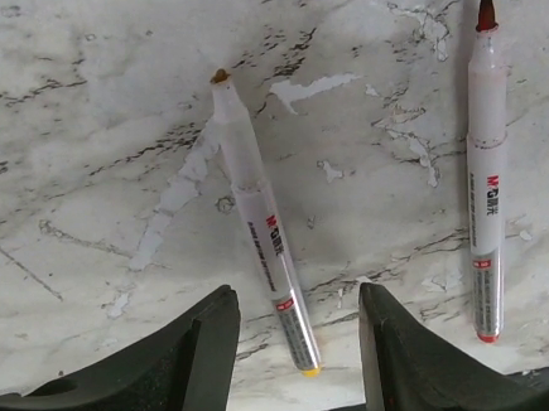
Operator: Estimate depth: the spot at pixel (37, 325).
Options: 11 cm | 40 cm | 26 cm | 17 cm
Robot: 17 cm
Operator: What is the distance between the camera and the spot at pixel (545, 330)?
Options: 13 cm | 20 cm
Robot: 20 cm
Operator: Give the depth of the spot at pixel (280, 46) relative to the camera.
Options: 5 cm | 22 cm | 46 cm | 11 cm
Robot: 11 cm
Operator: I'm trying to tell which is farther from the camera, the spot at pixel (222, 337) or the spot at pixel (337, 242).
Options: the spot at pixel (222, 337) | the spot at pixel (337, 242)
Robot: the spot at pixel (337, 242)
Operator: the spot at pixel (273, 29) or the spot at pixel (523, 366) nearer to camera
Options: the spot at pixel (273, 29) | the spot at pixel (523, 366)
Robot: the spot at pixel (273, 29)
